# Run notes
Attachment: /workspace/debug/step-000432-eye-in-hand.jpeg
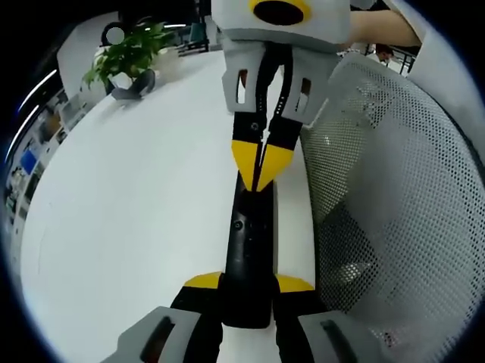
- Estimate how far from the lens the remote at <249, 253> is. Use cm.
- 13.3 cm.
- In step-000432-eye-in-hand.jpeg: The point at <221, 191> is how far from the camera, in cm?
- 17.8 cm.
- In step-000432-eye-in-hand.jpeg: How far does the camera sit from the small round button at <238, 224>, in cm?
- 14.6 cm.
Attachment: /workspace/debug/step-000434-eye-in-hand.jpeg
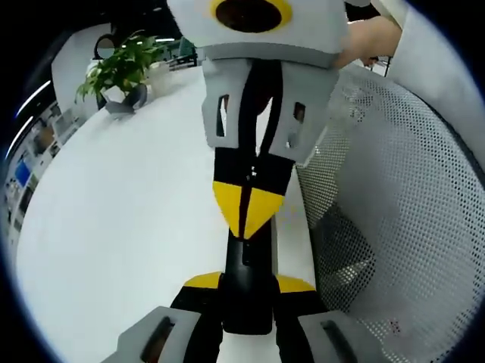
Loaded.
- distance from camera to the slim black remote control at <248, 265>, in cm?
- 12.3 cm.
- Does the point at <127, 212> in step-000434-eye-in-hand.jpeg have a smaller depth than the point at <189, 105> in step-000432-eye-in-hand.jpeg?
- Yes.
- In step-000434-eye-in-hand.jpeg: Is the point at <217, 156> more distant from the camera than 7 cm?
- Yes.
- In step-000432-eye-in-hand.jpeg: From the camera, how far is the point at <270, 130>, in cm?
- 12.0 cm.
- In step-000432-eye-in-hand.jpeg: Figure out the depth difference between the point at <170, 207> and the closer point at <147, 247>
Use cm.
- 2.6 cm.
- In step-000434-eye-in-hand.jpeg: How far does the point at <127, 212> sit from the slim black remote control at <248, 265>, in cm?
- 16.9 cm.
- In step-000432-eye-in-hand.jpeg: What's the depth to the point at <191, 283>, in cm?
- 8.6 cm.
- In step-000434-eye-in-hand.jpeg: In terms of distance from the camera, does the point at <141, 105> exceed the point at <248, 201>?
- Yes.
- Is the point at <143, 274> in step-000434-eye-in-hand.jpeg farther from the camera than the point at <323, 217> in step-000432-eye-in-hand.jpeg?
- No.
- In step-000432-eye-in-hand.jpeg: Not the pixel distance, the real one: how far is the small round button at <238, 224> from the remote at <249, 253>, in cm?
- 2.9 cm.
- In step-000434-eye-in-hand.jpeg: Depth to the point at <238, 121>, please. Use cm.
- 9.2 cm.
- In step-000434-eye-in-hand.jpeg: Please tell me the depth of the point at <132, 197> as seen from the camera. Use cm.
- 17.8 cm.
